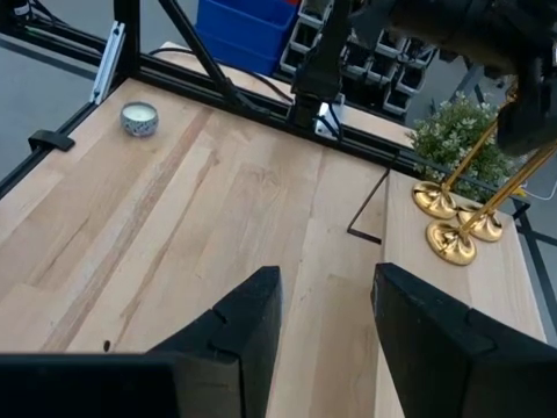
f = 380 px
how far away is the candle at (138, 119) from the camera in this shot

0.646 meters

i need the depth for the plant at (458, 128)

0.601 meters

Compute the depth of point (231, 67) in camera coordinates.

0.902 meters

